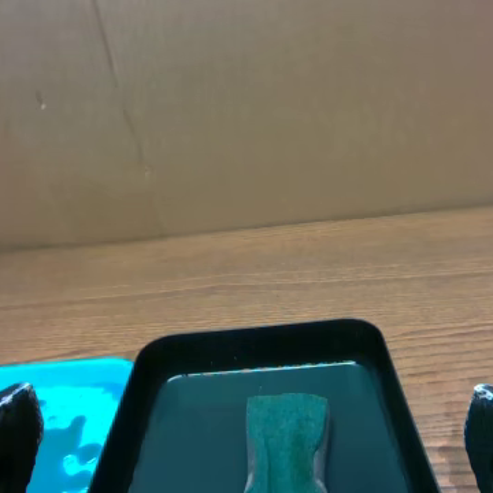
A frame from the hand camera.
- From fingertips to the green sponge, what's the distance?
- Measured from the fingertips, the green sponge is 8.2 in away.
